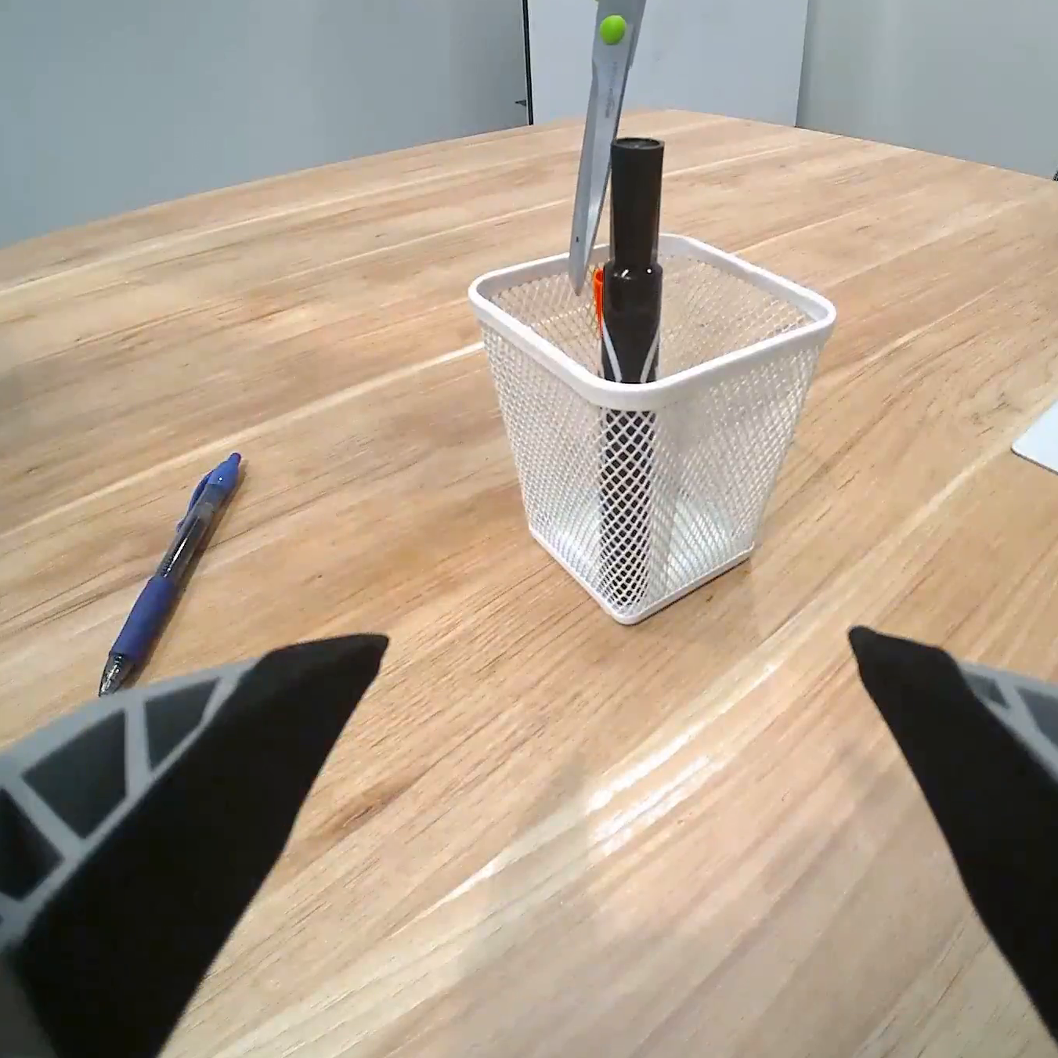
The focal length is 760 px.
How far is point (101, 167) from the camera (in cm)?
163.8
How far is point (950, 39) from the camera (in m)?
2.40
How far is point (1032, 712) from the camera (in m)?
0.08
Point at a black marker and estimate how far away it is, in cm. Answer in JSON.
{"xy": [628, 325], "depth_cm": 22.3}
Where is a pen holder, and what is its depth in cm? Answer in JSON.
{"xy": [649, 482], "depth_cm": 23.1}
